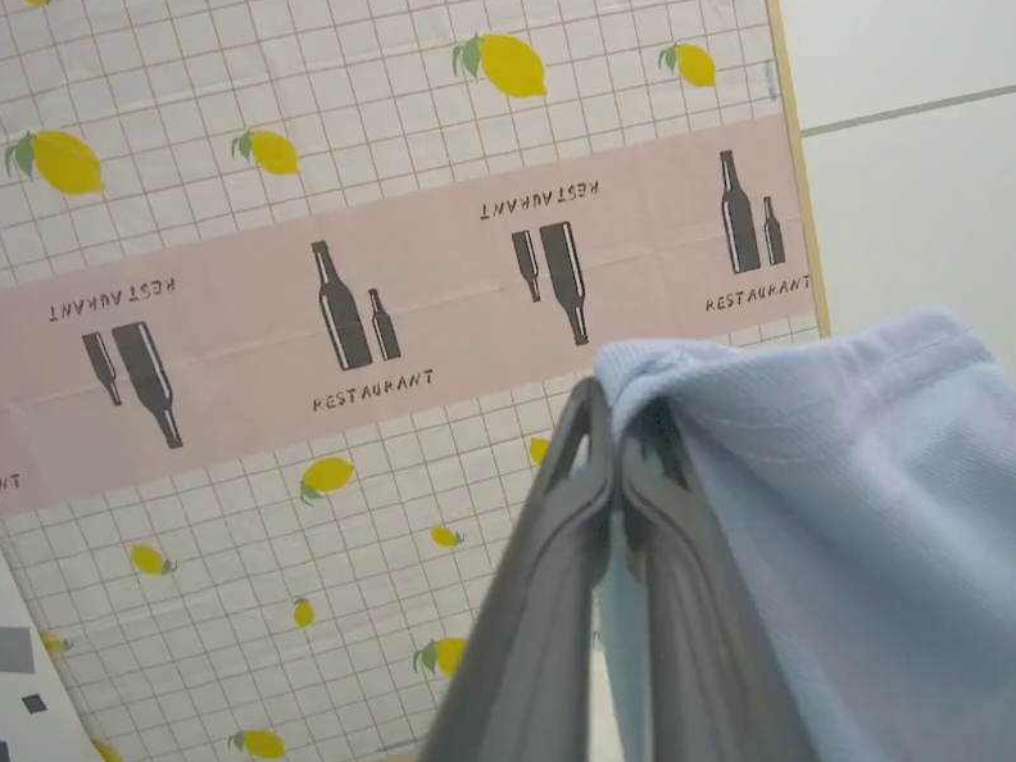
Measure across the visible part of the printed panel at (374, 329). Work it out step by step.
True span ≈ 29.7 cm
Opposite edges: (344, 209), (396, 417)
Apparent span = √((396 − 344)² + (417 − 209)²) = 214 px
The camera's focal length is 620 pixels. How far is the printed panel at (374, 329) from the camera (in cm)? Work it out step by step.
Depth = focal length × true span ÷ apparent span = 620 × 29.7 ÷ 214 = 86.0 cm
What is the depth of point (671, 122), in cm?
88.9
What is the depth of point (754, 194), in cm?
92.6
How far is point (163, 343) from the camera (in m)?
0.829
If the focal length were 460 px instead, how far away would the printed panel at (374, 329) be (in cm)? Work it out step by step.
Depth = focal length × true span ÷ apparent span = 460 × 29.7 ÷ 214 = 63.8 cm
